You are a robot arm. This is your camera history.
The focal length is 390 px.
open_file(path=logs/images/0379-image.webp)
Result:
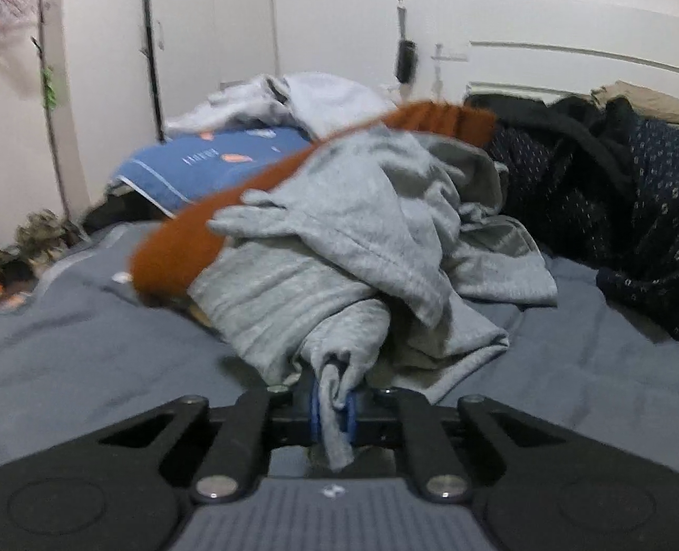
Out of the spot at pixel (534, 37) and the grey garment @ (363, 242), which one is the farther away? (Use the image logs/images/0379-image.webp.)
It's the spot at pixel (534, 37).

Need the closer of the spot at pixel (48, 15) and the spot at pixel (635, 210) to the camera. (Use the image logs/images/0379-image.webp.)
Looks like the spot at pixel (635, 210).

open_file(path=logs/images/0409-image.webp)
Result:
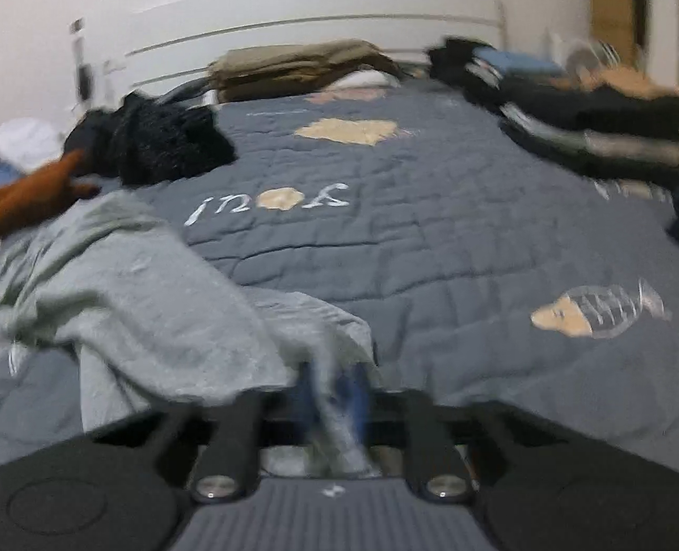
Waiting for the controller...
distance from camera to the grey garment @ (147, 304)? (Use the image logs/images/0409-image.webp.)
Its depth is about 224 millimeters.

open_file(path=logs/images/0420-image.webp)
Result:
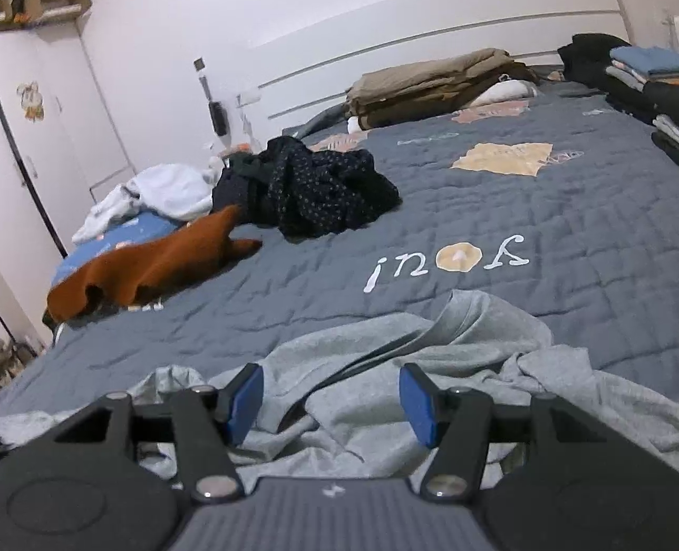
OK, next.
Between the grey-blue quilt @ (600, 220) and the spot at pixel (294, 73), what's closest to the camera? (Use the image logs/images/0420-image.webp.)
The grey-blue quilt @ (600, 220) is nearer.

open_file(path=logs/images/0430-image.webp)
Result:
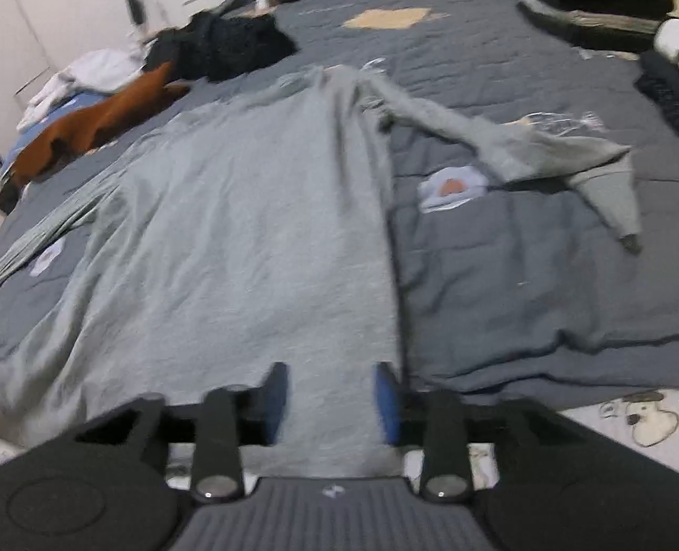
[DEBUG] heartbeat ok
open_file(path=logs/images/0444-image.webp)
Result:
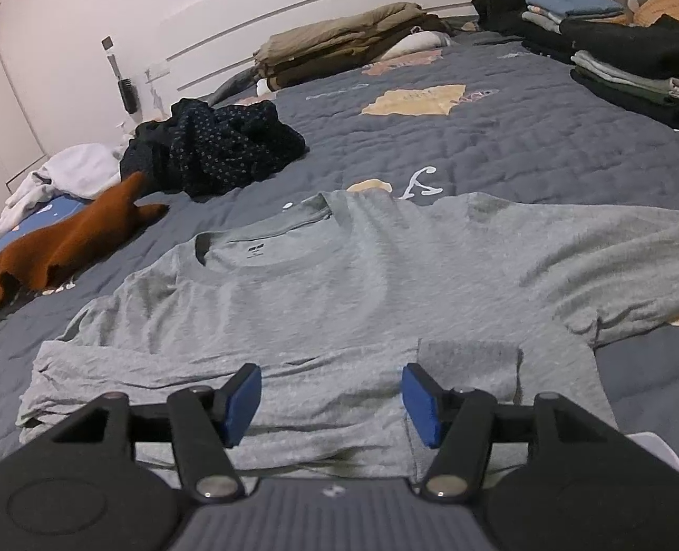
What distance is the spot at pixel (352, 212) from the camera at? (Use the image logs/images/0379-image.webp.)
Roughly 180 millimeters from the viewpoint.

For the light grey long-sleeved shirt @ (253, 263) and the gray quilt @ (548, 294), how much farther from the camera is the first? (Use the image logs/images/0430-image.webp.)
Around 79 millimeters, I think.

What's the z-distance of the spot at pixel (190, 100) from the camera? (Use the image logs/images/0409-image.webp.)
The spot at pixel (190, 100) sits about 1379 millimeters away.

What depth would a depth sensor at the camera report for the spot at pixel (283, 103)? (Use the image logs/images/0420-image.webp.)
That's 1729 millimeters.

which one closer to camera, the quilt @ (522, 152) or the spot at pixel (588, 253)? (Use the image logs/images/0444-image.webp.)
Closer: the spot at pixel (588, 253)

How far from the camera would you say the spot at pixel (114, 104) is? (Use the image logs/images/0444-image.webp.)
1701 millimeters from the camera.

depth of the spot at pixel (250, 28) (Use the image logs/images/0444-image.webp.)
I'd estimate 1401 millimeters.

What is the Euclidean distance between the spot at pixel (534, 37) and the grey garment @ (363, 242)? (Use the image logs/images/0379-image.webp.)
Best guess: 1402 millimeters.

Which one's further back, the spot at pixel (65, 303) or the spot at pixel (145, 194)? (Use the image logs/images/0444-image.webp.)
The farther one is the spot at pixel (145, 194).

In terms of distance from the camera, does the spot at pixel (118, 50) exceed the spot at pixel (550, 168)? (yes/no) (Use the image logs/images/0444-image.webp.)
Yes

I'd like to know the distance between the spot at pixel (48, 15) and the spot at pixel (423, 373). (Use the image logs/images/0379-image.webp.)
They're about 1982 millimeters apart.

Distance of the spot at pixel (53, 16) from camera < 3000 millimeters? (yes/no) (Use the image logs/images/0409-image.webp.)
Yes

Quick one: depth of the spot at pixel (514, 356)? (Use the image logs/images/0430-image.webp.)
It's about 244 millimeters away.

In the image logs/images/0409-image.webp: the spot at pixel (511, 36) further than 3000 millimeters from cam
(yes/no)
No

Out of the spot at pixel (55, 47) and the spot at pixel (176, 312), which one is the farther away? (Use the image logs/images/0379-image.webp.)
The spot at pixel (55, 47) is more distant.

